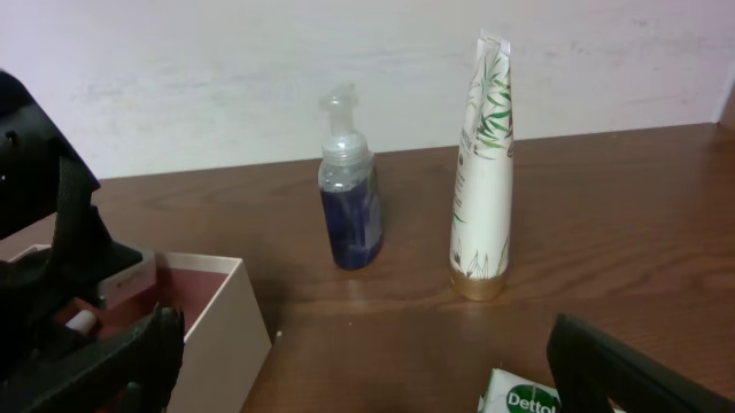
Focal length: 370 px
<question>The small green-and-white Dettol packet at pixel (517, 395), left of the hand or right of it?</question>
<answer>right</answer>
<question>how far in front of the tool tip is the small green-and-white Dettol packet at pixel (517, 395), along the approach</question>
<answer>around 79 mm</answer>
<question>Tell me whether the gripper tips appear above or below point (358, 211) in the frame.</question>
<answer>below</answer>
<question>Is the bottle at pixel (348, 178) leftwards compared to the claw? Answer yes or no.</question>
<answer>yes</answer>
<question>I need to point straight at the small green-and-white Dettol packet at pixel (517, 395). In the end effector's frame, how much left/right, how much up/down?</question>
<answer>right: 89 mm; down: 120 mm</answer>
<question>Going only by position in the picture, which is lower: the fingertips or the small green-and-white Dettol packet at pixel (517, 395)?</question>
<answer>the small green-and-white Dettol packet at pixel (517, 395)</answer>
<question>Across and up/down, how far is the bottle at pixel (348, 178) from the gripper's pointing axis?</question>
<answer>left: 15 mm; down: 43 mm</answer>
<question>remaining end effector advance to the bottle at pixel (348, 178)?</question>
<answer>around 235 mm</answer>
